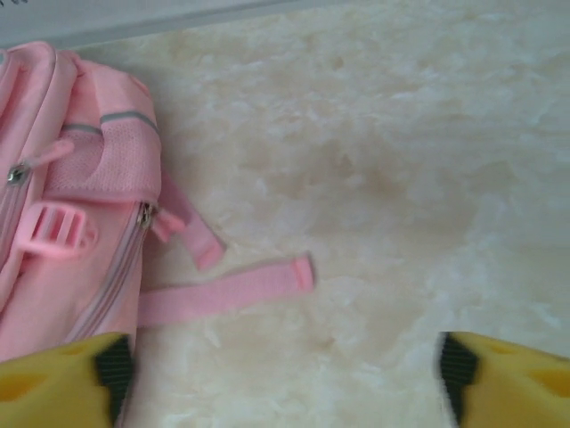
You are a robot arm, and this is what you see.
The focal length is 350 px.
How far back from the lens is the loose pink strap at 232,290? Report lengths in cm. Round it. approximately 28cm
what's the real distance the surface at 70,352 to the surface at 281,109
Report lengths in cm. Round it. approximately 29cm
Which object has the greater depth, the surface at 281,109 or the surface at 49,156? the surface at 281,109
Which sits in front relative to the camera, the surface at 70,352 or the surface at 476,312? the surface at 70,352
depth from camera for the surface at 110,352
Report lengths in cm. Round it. approximately 9cm
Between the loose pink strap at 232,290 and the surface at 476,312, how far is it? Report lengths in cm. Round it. approximately 18cm
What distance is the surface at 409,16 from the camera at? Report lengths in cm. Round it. approximately 35cm
